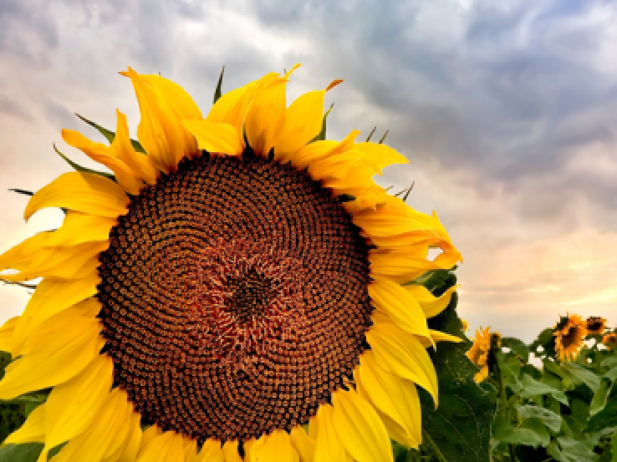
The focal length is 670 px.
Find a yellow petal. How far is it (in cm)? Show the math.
Pixel: (55, 354)
Edge pixels: (2, 398), (98, 318)
Apparent size = √((98 − 2)² + (398 − 318)²) = 125 px
Real size ≈ 7.5 cm
Depth = focal length × real size / apparent size = 670 × 7.5 / 125 = 40.2 cm
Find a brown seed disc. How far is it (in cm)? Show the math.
Pixel: (233, 298)
Edge pixels: (193, 438), (272, 161)
Apparent size = √((272 − 193)² + (438 − 161)²) = 288 px
Real size ≈ 17.7 cm
Depth = focal length × real size / apparent size = 670 × 17.7 / 288 = 41.2 cm
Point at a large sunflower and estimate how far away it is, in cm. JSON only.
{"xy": [224, 312], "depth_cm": 40.7}
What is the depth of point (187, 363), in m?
0.41
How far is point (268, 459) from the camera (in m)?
0.42
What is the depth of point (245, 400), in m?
0.41
